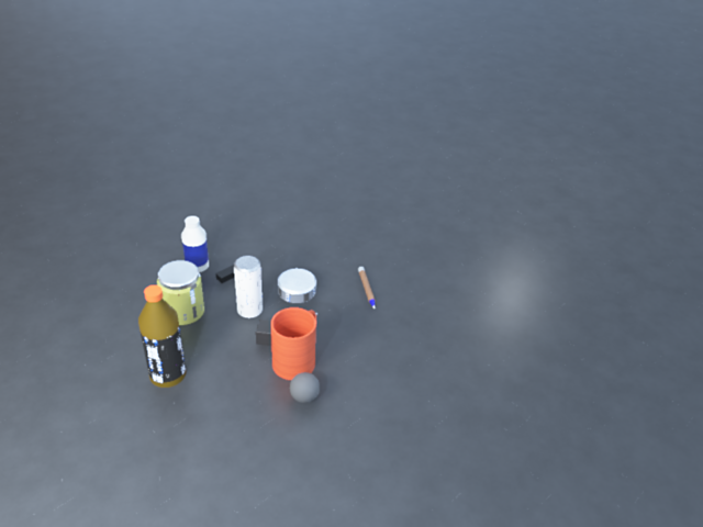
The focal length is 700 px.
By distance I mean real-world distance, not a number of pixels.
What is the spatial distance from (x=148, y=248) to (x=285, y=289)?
0.375 m

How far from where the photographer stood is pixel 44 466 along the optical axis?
1189mm

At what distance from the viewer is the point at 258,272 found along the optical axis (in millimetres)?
1426

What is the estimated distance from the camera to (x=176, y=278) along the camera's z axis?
1409 mm

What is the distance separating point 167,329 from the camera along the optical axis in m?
1.246

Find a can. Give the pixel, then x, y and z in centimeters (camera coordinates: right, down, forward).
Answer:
(248, 287), at (-21.1, 4.9, 143.1)

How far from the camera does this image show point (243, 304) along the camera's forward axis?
4.803 feet

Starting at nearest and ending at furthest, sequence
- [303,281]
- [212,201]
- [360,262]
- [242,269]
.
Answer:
[242,269] < [303,281] < [360,262] < [212,201]

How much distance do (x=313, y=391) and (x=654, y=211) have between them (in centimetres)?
113.5

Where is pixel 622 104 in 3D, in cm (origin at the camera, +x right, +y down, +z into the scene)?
(92.7, -54.3, 238.7)

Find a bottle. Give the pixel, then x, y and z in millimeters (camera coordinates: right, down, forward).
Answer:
(162,339), at (-340, 137, 1253)

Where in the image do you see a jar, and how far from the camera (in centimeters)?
[182,290], 140.5 centimeters

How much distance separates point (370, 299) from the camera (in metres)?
1.538

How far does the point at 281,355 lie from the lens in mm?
1326

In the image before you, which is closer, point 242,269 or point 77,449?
point 77,449

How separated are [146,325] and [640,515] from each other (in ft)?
2.978

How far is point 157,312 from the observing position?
1.232 meters

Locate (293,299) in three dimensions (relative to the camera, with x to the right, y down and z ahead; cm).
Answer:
(-12.6, 7.8, 152.2)

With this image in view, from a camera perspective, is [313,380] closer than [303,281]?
Yes

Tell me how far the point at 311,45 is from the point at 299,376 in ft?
5.593
